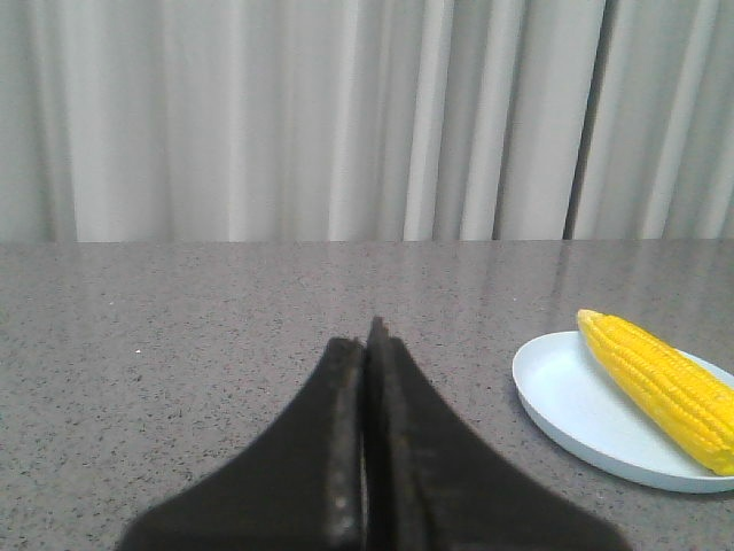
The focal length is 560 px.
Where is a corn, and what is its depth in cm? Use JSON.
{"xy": [684, 398], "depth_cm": 38.0}
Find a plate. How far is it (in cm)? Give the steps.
Location: (569, 395)
Endpoints: (523, 346), (679, 492)
Size in the image = √((679 − 523)² + (492 − 346)²) = 214 px
Actual size ≈ 15.4 cm
Depth = focal length × actual size / size in the image = 560 × 15.4 / 214 = 40.3 cm
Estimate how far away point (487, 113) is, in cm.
76.5
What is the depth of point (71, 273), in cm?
62.1
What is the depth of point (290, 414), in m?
0.083
